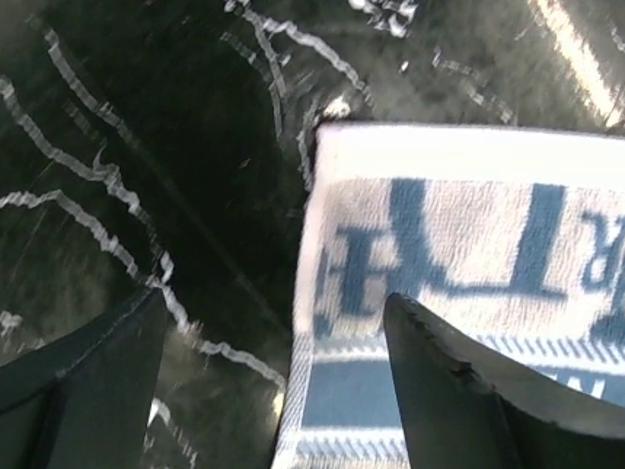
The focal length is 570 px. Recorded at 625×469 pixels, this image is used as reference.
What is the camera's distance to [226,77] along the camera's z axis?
0.143m

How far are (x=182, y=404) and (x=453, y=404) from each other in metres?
0.098

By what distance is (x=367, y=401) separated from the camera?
0.174 metres

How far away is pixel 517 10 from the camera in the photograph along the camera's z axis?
147 mm

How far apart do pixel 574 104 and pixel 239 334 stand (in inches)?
4.39

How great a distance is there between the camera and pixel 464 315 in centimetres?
16.8

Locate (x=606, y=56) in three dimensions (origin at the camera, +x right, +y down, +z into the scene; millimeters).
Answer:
(77, -47, 153)

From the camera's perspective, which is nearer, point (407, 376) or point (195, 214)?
point (407, 376)

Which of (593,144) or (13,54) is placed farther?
(593,144)

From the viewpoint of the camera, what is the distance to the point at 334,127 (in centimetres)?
15.0

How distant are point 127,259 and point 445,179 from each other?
0.089 meters

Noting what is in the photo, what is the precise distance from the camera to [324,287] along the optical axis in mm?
161

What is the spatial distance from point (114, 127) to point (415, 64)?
0.079m

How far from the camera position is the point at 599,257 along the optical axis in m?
0.168

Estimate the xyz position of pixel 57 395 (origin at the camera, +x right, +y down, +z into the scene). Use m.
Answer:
(-0.036, 0.023, 0.079)

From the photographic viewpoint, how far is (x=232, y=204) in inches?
5.99

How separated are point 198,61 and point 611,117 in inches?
4.38

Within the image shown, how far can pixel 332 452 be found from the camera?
177 millimetres

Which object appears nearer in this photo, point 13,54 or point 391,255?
point 13,54

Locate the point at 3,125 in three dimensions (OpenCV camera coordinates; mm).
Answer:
(-79, -28, 140)
